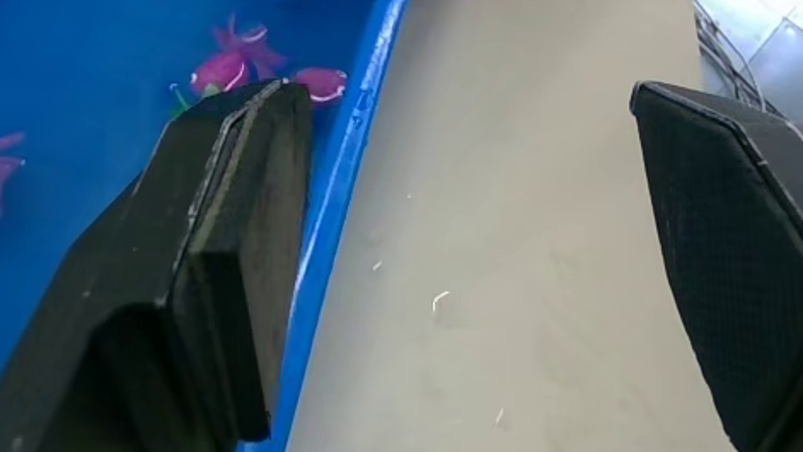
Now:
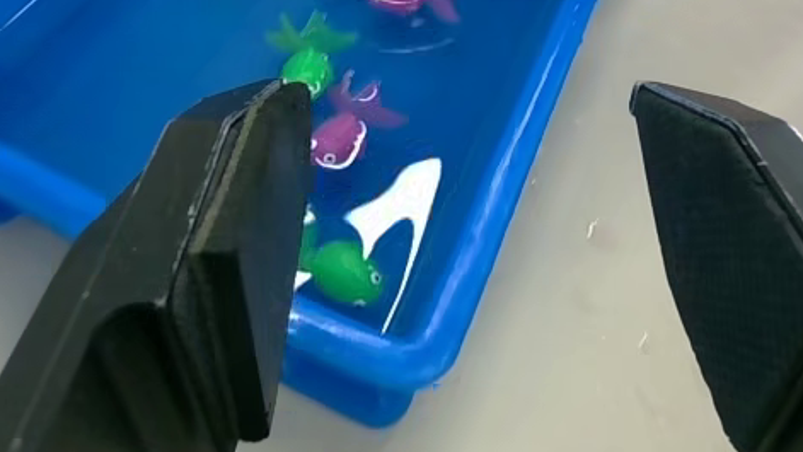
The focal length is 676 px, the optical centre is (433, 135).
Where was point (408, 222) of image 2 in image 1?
hidden
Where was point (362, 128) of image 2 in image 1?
hidden
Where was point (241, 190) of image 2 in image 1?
on the gripper
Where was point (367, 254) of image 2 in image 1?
hidden
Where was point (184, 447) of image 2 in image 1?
on the gripper
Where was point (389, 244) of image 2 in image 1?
hidden
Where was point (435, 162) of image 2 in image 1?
hidden
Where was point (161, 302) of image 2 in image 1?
on the gripper
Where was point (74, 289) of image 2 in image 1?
on the gripper
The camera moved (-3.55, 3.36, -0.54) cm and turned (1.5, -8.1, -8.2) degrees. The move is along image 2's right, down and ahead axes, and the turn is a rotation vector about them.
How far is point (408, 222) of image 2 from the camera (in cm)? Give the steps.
Same point in image 1: hidden, so can't triangulate
Depth ≈ 22.0 cm
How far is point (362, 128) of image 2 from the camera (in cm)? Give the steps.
Same point in image 1: hidden, so can't triangulate
Depth ≈ 23.2 cm
